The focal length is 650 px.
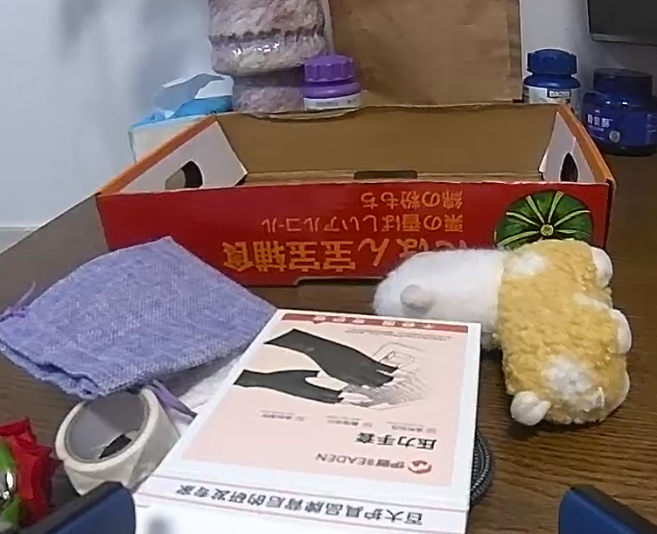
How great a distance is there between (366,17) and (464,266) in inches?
18.35

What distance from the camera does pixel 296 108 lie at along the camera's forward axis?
2.390 ft

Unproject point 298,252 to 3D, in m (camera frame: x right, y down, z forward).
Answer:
(-0.019, -0.009, 0.407)

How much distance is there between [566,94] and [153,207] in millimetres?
459

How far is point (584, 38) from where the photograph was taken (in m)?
0.67

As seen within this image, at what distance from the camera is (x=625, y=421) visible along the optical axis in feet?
0.89

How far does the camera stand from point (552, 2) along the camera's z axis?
26.21 inches

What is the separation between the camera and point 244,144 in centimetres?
62.4

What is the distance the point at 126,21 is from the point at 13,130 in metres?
0.32

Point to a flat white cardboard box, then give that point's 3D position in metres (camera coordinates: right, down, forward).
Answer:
(339,431), at (0.004, 0.053, 0.207)

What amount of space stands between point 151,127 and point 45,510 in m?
0.56

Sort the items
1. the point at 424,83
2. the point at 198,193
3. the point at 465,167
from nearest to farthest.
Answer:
the point at 198,193, the point at 465,167, the point at 424,83

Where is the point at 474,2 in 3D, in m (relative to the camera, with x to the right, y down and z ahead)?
(0.150, -0.280, 0.632)

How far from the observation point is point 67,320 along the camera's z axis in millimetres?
303

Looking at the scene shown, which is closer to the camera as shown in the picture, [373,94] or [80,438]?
[80,438]

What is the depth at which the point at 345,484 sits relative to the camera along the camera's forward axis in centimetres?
18.1

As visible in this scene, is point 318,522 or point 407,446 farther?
point 407,446

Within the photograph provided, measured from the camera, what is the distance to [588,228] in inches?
14.22
